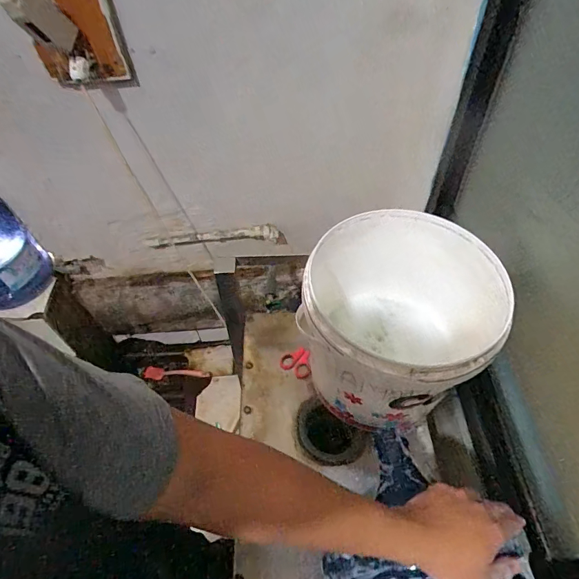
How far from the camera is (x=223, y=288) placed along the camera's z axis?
4.573 feet

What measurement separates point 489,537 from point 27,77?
3.609ft

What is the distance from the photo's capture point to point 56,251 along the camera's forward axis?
1.260m

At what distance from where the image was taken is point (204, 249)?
1.263m

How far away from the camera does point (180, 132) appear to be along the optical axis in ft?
3.075

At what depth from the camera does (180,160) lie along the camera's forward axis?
1.024 metres

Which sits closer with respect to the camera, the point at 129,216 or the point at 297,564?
the point at 297,564

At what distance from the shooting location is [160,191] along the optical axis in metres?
1.126

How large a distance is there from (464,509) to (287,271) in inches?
38.85

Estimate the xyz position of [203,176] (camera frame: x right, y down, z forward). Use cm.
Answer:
(-23.3, -30.6, 108.3)

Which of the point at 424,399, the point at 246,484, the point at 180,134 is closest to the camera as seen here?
the point at 246,484

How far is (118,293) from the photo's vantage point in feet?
4.556

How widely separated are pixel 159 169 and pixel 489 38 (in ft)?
2.600

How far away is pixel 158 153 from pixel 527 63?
31.73 inches

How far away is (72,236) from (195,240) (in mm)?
381

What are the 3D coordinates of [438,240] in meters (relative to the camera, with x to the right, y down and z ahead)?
(0.271, -0.088, 0.725)

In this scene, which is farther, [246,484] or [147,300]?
[147,300]

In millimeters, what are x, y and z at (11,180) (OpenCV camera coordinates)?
(-744, -292, 1068)

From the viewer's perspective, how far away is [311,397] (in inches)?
32.14

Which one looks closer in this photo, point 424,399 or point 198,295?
point 424,399

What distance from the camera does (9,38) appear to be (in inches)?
28.71

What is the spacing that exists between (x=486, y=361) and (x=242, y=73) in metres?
0.672

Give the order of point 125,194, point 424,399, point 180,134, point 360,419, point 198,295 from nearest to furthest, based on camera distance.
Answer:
point 424,399 < point 360,419 < point 180,134 < point 125,194 < point 198,295
